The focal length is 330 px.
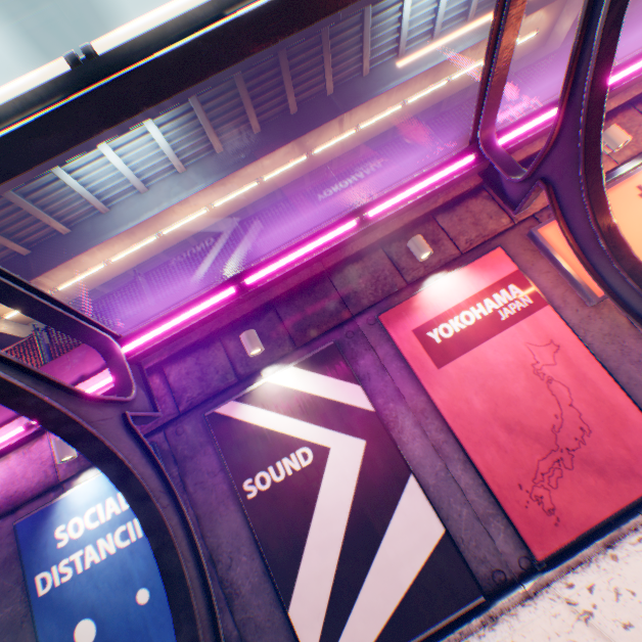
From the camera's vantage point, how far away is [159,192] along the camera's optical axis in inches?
528

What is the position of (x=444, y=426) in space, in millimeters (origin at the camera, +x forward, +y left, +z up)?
(5449, -2052, -1762)

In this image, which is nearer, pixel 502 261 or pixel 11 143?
pixel 11 143

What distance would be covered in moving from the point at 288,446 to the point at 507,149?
6.25m

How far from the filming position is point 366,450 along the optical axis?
5336 millimetres

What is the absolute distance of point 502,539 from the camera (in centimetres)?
492

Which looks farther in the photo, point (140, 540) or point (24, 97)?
point (140, 540)

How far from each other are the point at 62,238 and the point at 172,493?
1337 cm

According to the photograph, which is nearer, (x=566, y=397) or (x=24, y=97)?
(x=24, y=97)

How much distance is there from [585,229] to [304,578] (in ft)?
21.6

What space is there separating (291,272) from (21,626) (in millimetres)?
7196

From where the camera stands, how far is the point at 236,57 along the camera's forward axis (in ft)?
9.57

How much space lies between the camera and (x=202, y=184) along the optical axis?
1330 cm

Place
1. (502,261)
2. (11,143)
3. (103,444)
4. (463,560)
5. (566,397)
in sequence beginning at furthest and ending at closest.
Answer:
(502,261) → (566,397) → (463,560) → (103,444) → (11,143)

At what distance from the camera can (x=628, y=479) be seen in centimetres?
484

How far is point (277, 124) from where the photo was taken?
13789 mm

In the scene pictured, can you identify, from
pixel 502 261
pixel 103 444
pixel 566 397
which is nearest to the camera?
pixel 103 444

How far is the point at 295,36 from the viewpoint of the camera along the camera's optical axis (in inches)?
399

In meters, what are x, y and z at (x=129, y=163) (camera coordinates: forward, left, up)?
(12.50, 7.32, 6.04)

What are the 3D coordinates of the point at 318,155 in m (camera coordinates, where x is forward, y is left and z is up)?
(14.83, 0.12, 7.48)

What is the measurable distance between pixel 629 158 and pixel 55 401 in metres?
10.3

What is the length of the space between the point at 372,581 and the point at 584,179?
6299mm

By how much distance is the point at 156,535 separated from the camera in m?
4.10
